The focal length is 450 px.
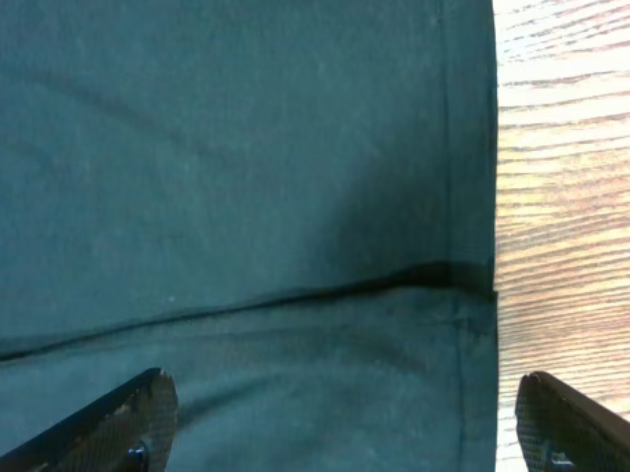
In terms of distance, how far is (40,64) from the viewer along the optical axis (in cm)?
22.7

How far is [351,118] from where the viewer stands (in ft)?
0.663

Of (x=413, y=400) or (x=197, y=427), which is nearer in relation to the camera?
(x=413, y=400)

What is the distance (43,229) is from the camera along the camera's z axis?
25.2 centimetres

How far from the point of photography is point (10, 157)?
0.803 ft

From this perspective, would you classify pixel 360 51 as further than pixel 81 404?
No

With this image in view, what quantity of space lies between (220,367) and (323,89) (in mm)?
158

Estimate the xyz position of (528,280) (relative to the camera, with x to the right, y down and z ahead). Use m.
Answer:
(0.100, 0.021, 0.204)

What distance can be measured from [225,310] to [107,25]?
5.90 inches

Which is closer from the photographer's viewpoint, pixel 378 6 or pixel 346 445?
pixel 378 6

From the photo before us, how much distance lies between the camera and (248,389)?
0.252 metres

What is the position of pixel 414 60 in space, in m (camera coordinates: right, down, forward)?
(0.043, -0.076, 0.189)

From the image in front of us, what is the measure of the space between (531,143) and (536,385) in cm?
13.5

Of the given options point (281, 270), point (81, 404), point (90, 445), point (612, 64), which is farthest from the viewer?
point (81, 404)

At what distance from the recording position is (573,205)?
19.1 cm

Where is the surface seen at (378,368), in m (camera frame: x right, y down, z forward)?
(0.033, 0.069, 0.232)

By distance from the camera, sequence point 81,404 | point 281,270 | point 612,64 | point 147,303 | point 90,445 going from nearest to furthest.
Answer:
point 90,445, point 612,64, point 281,270, point 147,303, point 81,404

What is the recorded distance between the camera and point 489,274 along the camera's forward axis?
207 mm

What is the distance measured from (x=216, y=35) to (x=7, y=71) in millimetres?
112

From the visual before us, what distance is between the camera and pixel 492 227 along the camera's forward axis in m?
0.201

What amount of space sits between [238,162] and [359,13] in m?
0.087

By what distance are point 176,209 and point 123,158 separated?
36mm

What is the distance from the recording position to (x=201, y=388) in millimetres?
259
